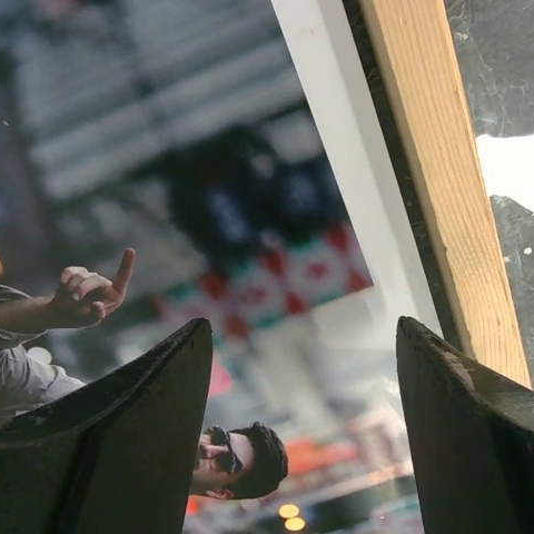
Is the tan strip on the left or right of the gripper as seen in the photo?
right

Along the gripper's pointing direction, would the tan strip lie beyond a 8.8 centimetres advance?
nope

